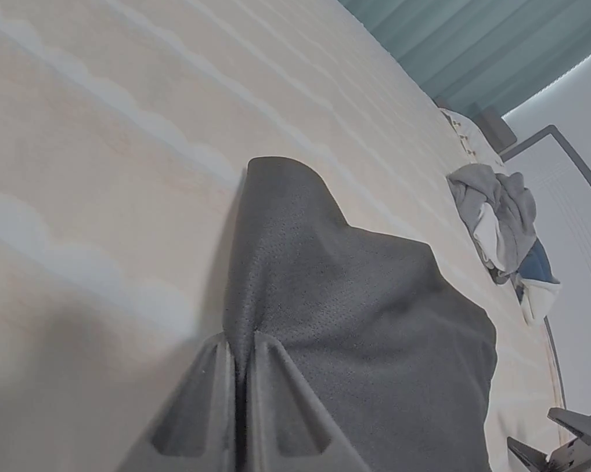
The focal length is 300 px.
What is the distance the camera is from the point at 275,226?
0.428 feet

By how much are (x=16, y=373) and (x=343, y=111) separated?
13.06 inches

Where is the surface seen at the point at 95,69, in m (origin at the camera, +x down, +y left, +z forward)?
(-0.078, 0.093, 0.107)

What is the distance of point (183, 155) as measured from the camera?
5.11 inches

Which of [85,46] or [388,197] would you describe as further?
[388,197]

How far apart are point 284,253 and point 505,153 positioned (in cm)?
175.9

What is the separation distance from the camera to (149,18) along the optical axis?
0.147m

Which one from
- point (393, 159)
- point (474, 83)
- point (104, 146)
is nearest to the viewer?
point (104, 146)

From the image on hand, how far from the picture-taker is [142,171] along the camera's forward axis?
111 millimetres

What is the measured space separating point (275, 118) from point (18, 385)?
20.1 cm

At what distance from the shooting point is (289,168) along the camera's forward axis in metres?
0.152

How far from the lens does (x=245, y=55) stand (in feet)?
0.697

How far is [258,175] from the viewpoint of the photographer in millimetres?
148

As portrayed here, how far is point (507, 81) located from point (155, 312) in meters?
2.049

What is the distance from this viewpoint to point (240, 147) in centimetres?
16.3

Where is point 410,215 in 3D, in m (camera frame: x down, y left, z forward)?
(-0.020, -0.123, 0.319)

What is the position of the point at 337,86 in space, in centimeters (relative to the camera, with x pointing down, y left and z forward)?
(-17.8, -5.6, 33.7)

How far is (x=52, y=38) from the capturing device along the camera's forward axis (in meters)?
0.093

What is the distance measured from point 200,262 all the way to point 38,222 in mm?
62

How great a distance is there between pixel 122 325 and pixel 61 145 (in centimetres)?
7.0

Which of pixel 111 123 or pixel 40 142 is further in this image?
pixel 111 123

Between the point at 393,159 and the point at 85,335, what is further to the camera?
the point at 393,159

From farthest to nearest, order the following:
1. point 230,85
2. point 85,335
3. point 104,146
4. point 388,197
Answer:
1. point 388,197
2. point 230,85
3. point 104,146
4. point 85,335
